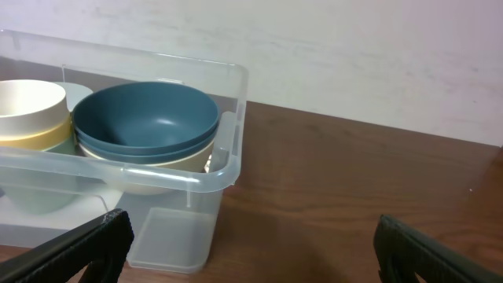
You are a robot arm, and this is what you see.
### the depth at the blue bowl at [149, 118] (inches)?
In camera coordinates, the blue bowl at [149, 118] has a depth of 14.6 inches.

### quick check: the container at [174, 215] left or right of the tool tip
Measured against the claw, the container at [174, 215] lies left.

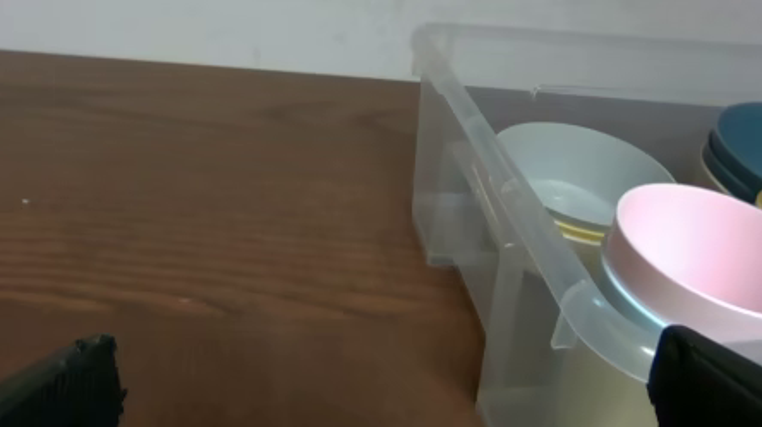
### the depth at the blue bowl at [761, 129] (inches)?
In camera coordinates, the blue bowl at [761, 129] has a depth of 14.6 inches.

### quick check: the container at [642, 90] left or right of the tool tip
Measured against the claw, the container at [642, 90] lies right.

